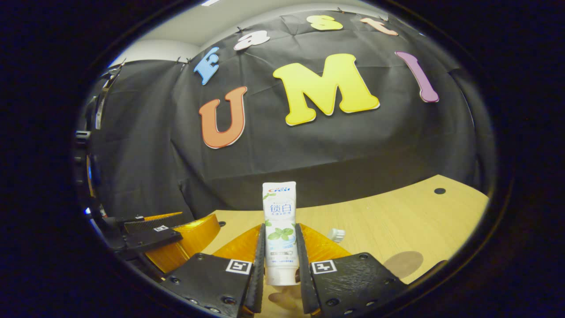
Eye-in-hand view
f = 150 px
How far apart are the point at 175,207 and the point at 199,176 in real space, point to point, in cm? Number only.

40.2

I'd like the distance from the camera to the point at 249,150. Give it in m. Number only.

0.566

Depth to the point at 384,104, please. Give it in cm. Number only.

36.3

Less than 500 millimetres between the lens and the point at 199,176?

Nope

